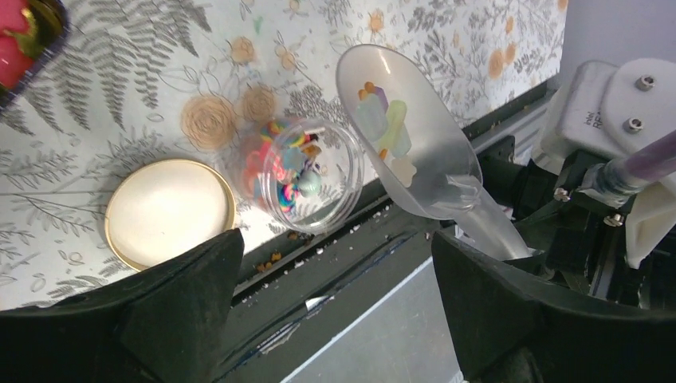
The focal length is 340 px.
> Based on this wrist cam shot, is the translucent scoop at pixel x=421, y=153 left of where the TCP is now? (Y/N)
N
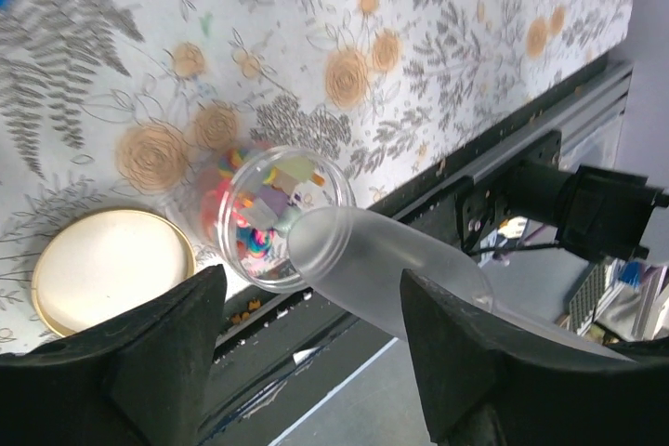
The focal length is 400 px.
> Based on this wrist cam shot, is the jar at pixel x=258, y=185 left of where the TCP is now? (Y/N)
Y
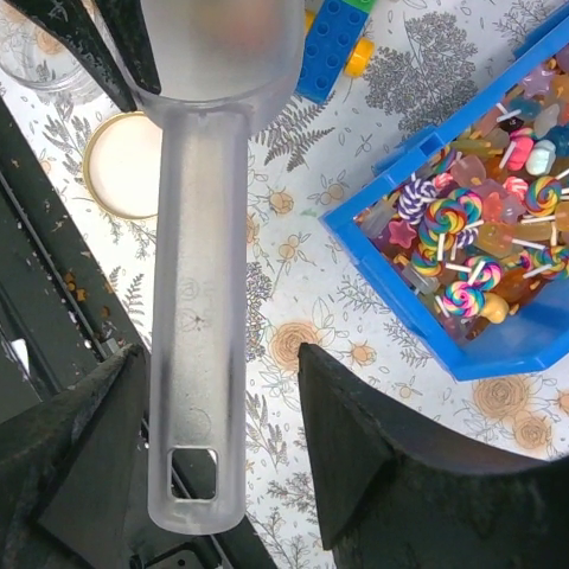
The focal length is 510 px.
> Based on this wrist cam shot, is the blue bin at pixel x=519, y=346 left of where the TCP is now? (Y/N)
N
